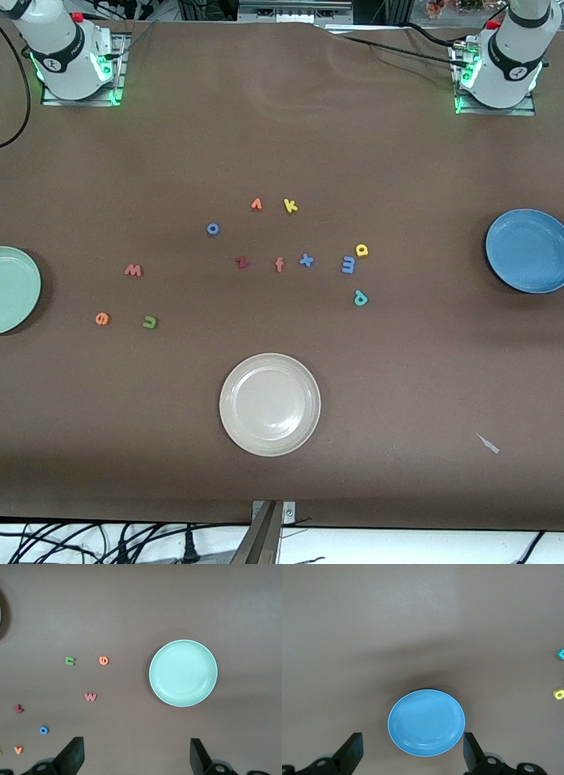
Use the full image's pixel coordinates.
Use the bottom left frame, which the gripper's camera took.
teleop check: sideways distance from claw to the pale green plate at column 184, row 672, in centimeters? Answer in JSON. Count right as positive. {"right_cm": 11.5}
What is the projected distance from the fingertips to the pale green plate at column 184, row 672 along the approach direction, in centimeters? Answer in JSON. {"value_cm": 38.2}
